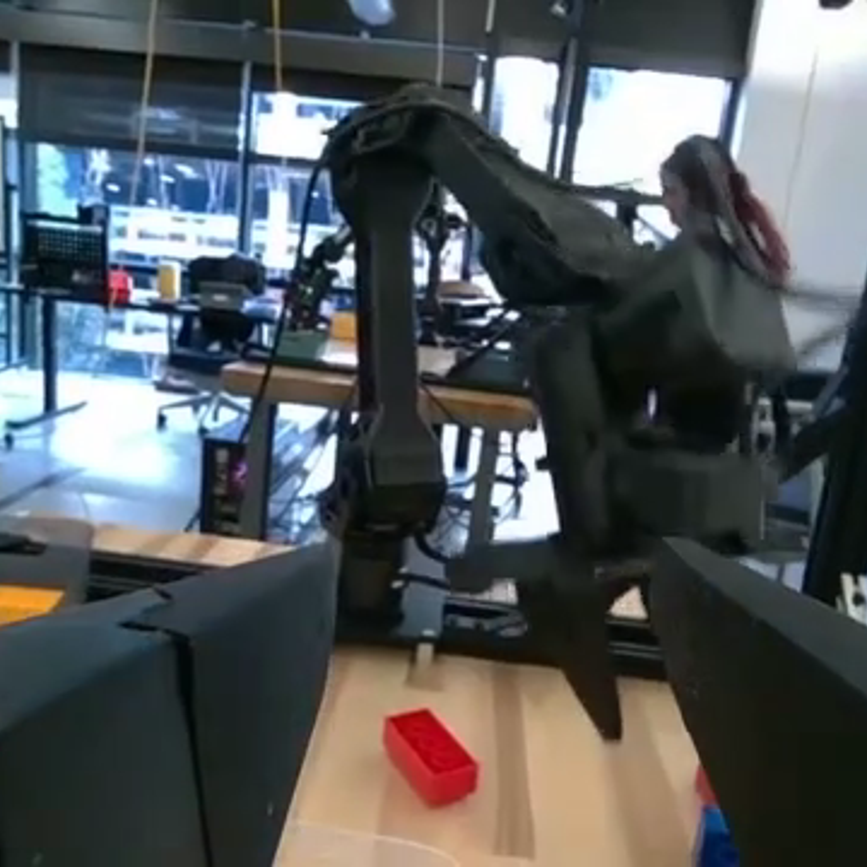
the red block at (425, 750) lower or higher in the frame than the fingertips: lower
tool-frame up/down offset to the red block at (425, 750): down by 0.285 metres
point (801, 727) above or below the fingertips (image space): below
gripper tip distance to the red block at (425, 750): 0.404 metres
